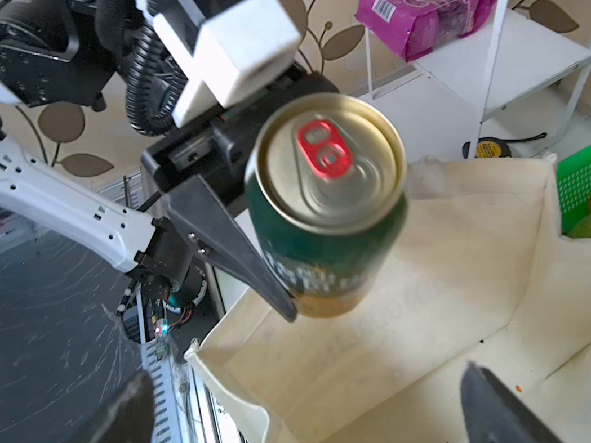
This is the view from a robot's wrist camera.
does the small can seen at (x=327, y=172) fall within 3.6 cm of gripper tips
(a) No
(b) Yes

(a) No

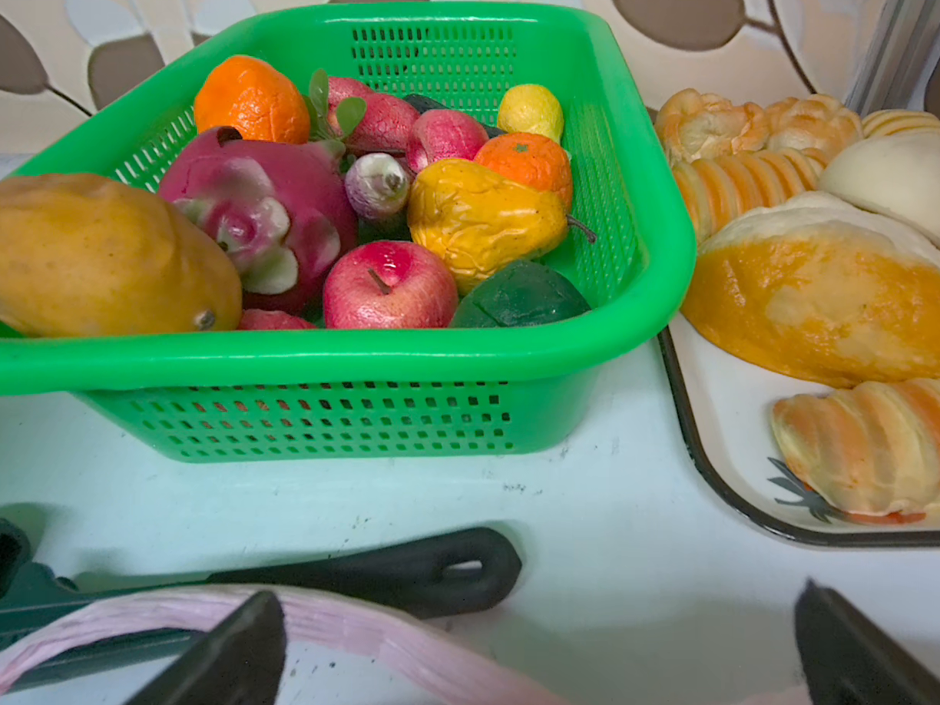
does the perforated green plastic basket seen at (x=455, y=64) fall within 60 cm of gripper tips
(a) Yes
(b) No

(a) Yes

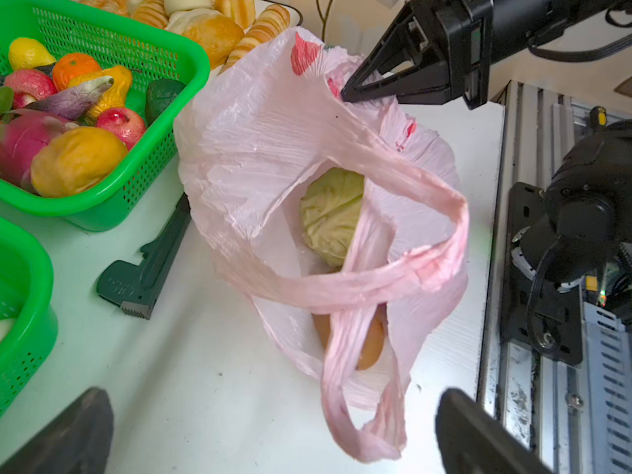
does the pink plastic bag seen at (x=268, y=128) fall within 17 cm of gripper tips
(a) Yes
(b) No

(b) No

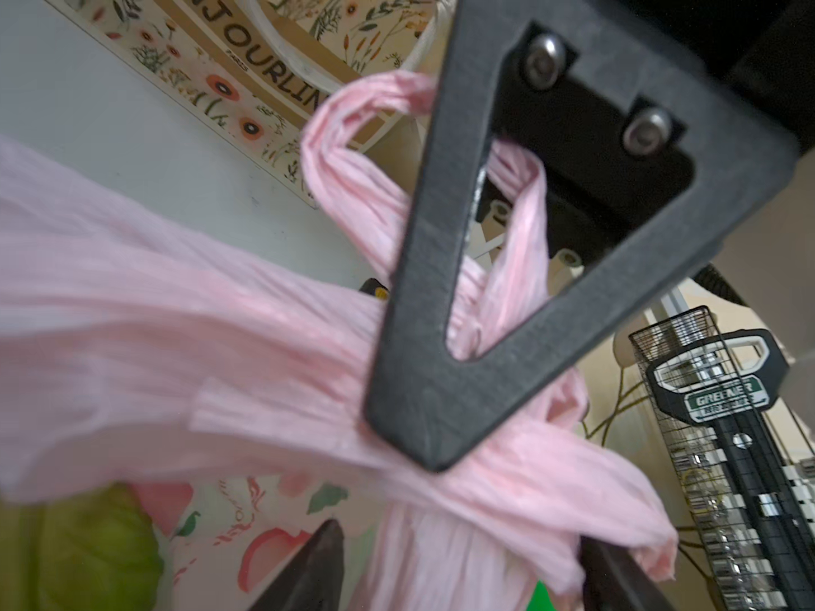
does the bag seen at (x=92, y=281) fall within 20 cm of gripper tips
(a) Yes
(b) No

(a) Yes

